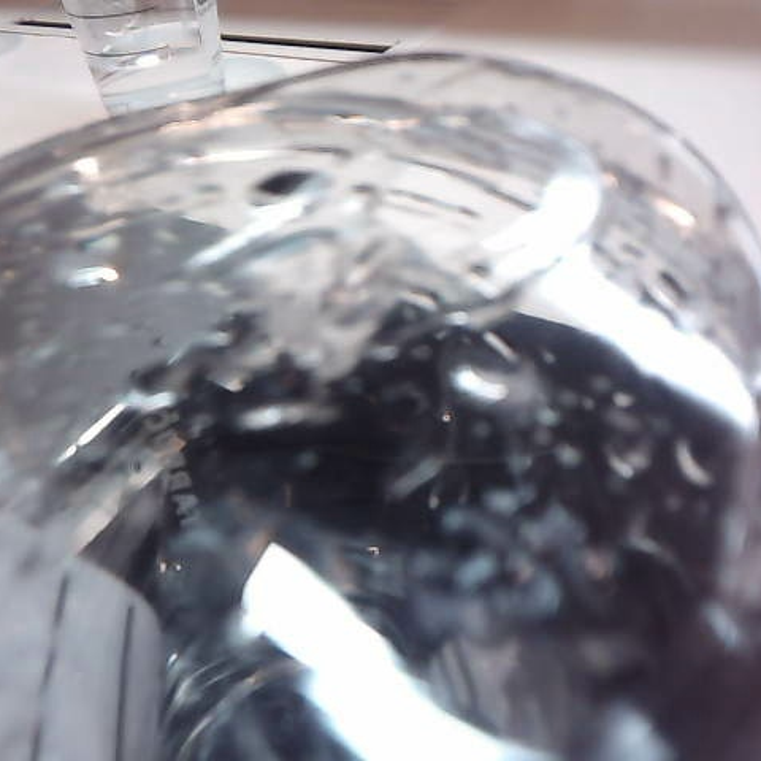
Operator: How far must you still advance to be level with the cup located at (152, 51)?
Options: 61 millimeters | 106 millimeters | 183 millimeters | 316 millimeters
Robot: 316 millimeters
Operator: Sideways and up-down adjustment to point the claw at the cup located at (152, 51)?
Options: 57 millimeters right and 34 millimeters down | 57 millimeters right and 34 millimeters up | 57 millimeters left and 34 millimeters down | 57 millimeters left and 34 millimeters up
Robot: 57 millimeters left and 34 millimeters up
